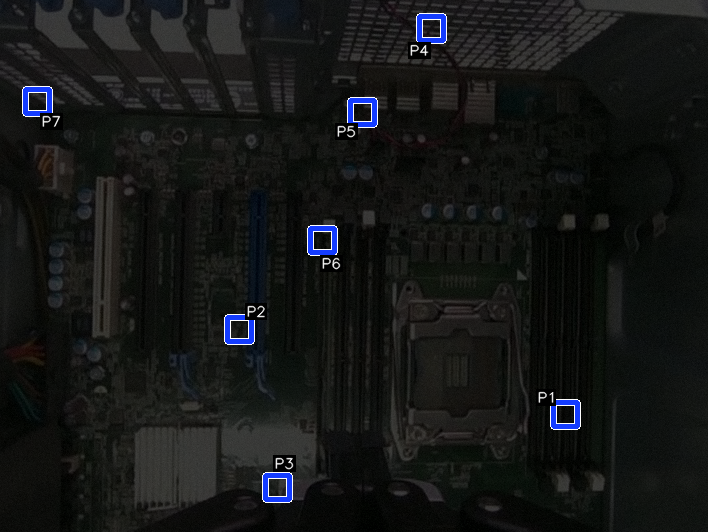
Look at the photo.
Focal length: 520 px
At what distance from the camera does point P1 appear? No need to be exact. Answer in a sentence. From the lens, point P1 is about 32 cm away.
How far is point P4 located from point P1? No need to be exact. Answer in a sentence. As the crow flies, point P4 to point P1 is 23 cm.
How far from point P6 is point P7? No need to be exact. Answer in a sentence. A string stretched from point P7 to point P6 would measure 17 cm.
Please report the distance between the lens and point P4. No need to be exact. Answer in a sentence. From the viewpoint of this photo, point P4 is 23 cm away.
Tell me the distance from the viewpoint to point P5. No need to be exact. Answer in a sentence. Point P5 appears at a camera distance of 30 cm.
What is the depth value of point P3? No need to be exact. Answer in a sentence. The distance between the lens and point P3 is 30 cm.
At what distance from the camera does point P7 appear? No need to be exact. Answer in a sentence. Point P7 has a depth from the camera of 27 cm.
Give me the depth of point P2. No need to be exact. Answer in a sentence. Along the camera's viewing axis, point P2 is 30 cm out.
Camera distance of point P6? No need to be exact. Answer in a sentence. Point P6 sits 30 cm from the camera.
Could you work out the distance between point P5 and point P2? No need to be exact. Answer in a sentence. The real-world distance between point P5 and point P2 is approximately 14 cm.
